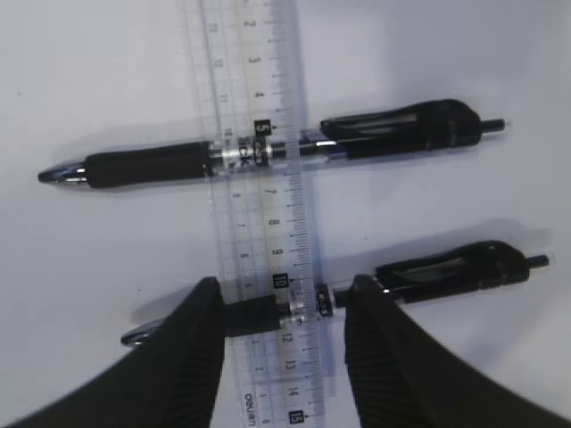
Between the ruler at 258,204 and the surface at 425,342, the object deeper in the scene is the ruler at 258,204.
From where the picture was taken, the surface at 18,377 is about 0.157 meters away.
The distance between the lens and the surface at 191,77 is 0.139 meters.
Relative to the camera, the surface at 148,296 sits at a depth of 0.153 meters.
In this image, the depth of the surface at 258,357 is roughly 0.153 meters.
